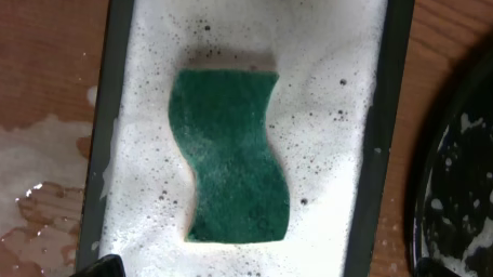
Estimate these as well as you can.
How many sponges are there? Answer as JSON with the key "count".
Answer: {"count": 1}
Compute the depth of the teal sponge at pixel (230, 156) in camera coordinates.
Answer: approx. 22.9 centimetres
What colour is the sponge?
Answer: Dark green
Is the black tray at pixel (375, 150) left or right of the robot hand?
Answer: right
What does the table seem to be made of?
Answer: The table seems to be made of wood.
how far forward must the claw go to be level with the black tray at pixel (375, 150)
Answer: approx. 16.3 centimetres
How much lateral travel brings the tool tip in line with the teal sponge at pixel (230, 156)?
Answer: left: 2.4 centimetres
